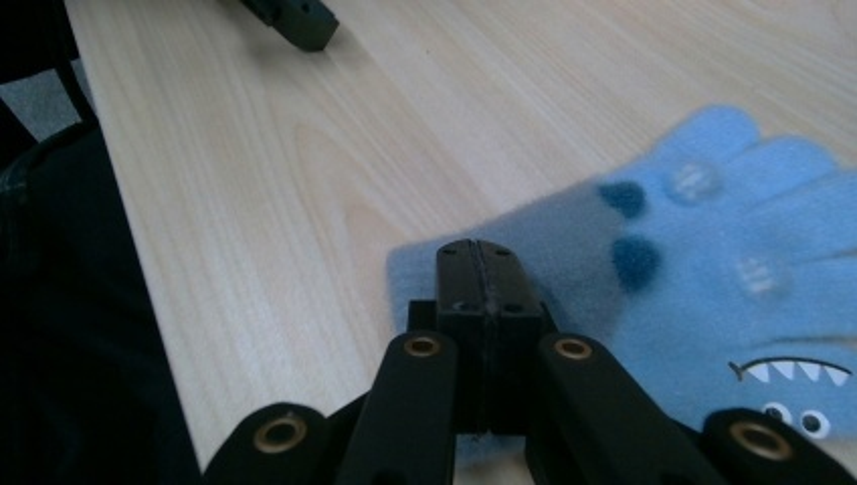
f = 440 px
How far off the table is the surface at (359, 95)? 0.000 m
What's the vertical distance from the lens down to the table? 0.119 m
